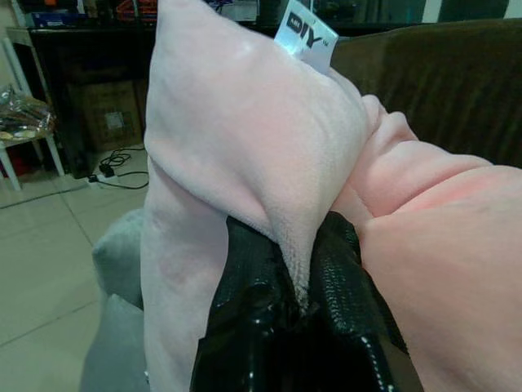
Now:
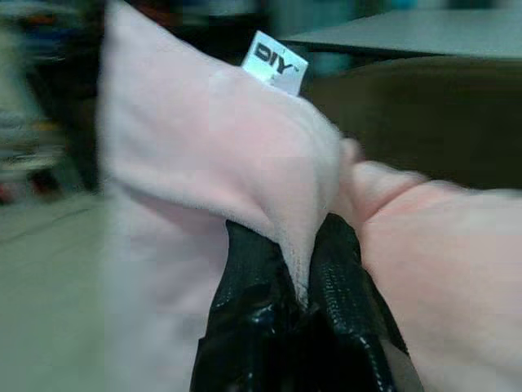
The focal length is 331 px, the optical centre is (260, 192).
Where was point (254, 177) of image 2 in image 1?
moved
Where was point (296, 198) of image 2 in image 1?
moved
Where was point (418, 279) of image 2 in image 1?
moved
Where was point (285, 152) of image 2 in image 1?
moved
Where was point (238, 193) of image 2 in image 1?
moved
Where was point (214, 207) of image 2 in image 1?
moved
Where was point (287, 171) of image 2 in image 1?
moved
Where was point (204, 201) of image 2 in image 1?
moved
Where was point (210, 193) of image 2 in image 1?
moved
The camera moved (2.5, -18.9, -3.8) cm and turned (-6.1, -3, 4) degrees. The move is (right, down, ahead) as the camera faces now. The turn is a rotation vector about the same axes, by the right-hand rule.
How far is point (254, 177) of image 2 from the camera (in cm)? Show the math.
Same point in image 1: it moved, so can't triangulate
Depth by eye ≈ 7.8 cm
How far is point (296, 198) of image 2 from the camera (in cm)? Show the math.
Same point in image 1: it moved, so can't triangulate
Depth by eye ≈ 7.2 cm
